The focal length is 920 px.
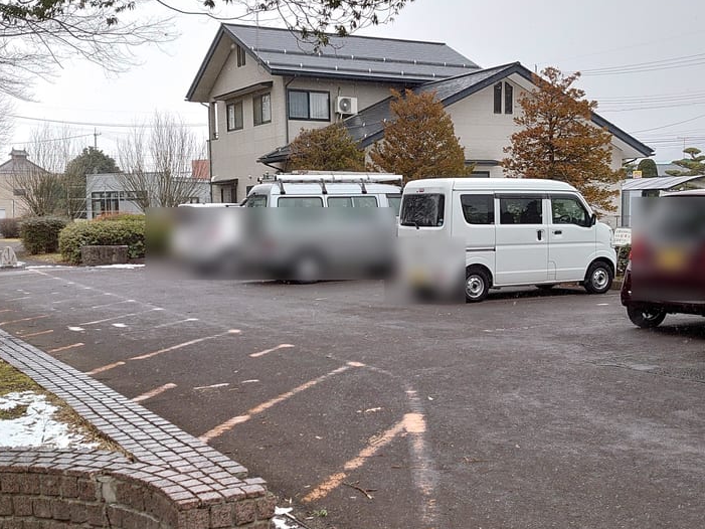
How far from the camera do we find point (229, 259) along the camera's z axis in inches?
878

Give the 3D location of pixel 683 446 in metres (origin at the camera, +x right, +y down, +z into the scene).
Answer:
(2.36, 1.29, 6.41)

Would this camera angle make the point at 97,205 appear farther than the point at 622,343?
Yes

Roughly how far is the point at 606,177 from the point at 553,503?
19305 mm

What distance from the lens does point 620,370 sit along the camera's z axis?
9289 millimetres

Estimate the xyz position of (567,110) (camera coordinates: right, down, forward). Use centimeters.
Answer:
(539, -385, 2287)

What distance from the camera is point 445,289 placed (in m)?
16.3

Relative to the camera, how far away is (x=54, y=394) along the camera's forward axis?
728 cm

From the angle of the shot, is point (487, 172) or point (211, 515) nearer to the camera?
point (211, 515)

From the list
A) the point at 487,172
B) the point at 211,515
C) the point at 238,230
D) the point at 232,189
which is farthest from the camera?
the point at 232,189

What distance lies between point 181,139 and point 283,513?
45.4 meters

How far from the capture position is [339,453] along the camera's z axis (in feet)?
21.1

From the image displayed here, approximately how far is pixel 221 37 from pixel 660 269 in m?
27.0

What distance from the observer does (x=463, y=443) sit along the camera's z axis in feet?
21.8

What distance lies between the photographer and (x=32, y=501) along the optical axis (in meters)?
4.35

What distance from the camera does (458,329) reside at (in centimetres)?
1261

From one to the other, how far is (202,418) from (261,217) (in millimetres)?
13461

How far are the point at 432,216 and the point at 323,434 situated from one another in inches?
379

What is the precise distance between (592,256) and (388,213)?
616cm

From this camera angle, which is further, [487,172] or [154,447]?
[487,172]

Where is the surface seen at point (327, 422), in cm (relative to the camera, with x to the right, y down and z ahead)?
(-20, 127, 731)

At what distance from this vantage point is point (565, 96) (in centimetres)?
2284

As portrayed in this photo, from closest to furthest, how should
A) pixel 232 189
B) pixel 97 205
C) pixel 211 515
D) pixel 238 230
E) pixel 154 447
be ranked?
pixel 211 515 < pixel 154 447 < pixel 238 230 < pixel 232 189 < pixel 97 205
